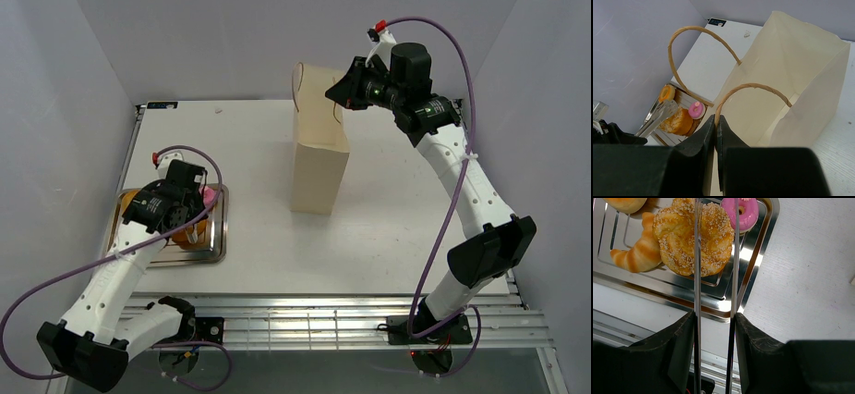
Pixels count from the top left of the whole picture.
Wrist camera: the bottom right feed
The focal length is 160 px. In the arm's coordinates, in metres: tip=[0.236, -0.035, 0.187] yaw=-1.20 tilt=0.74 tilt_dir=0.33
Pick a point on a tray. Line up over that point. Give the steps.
Tray: pixel (754, 276)
Spot straight below the gripper: (716, 292)
Error right in the picture ≈ 0.074 m
Error up in the picture ≈ 0.033 m
Picture right, in the arm's axes = (cos(yaw), sin(yaw)) = (cos(-1.20), sin(-1.20)) = (0.362, -0.932)
Picture up, in the arm's axes = (-sin(yaw), cos(yaw)) = (0.932, 0.362)
Move = error right × picture right + error up × picture up = 0.074 × (0.362, -0.932) + 0.033 × (0.932, 0.362) = (0.058, -0.057) m
Goal = tip + move = (0.236, -0.035) + (0.058, -0.057) = (0.294, -0.092) m
Length of the move = √(0.058² + (-0.057)²) = 0.081 m
Lined up already (within 0.02 m)? 0.081 ≥ 0.02, so no
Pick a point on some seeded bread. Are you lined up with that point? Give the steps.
Seeded bread: pixel (676, 239)
Spot straight below the gripper: (716, 292)
Error right in the picture ≈ -0.058 m
Error up in the picture ≈ 0.089 m
Picture right, in the arm's axes = (cos(yaw), sin(yaw)) = (cos(-1.20), sin(-1.20)) = (0.362, -0.932)
Picture up, in the arm's axes = (-sin(yaw), cos(yaw)) = (0.932, 0.362)
Move = error right × picture right + error up × picture up = -0.058 × (0.362, -0.932) + 0.089 × (0.932, 0.362) = (0.062, 0.086) m
Goal = tip + move = (0.236, -0.035) + (0.062, 0.086) = (0.298, 0.051) m
Length of the move = √(0.062² + 0.086²) = 0.106 m
Lined up (within 0.02 m)? 0.106 ≥ 0.02, so no
